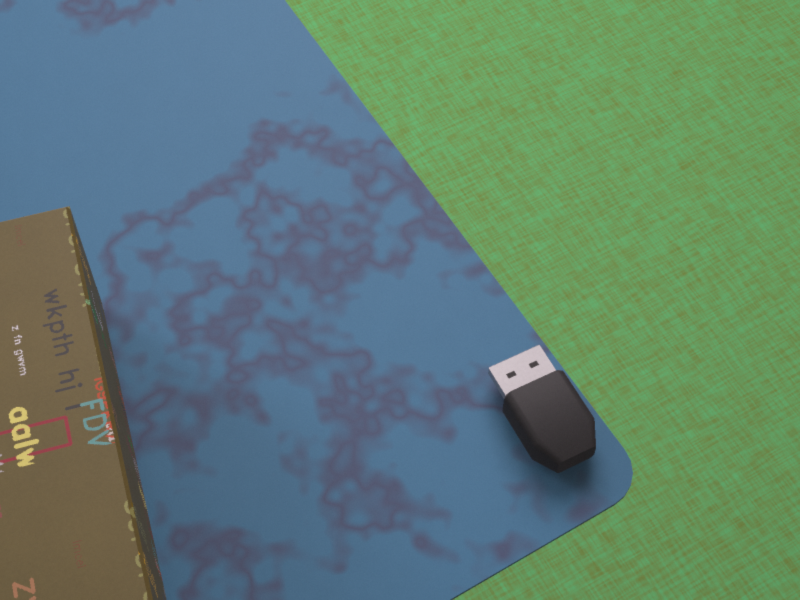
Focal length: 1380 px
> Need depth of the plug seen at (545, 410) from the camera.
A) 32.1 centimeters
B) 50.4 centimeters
A
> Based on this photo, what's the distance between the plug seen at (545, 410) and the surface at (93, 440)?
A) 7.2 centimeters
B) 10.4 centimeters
B
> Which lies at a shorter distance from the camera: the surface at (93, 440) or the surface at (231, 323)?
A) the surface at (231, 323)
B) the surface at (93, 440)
B
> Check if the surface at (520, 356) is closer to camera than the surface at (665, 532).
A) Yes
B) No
A
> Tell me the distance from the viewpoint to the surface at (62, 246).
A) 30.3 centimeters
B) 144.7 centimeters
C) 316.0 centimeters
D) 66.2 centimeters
A
